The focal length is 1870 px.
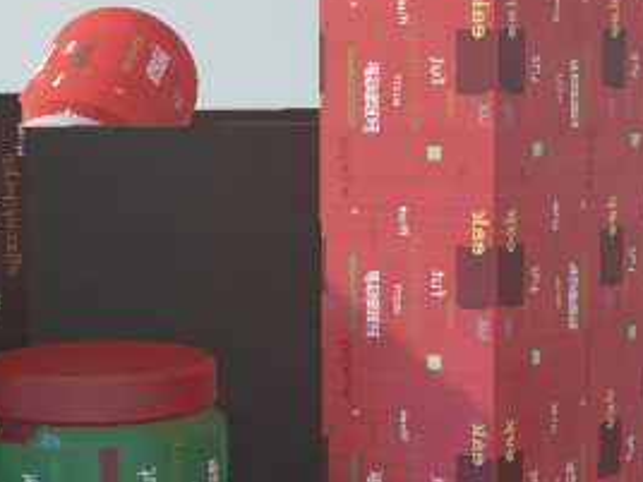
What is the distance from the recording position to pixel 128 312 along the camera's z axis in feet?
2.17

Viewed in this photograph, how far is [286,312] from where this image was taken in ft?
2.13

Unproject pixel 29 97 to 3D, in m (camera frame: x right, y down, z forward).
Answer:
(-0.111, -0.055, 0.709)

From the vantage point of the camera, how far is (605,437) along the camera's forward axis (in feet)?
1.97

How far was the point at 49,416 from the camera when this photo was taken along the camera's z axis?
0.54 meters

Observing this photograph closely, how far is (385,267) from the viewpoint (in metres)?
0.56

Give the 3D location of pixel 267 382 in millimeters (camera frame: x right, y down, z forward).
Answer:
(-19, 49, 653)

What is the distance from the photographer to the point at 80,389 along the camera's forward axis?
53.8 cm

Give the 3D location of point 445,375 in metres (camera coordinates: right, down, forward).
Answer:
(0.036, 0.039, 0.551)

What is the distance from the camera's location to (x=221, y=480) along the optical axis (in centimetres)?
56.7

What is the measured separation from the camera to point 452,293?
547 millimetres

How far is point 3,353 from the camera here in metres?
0.58
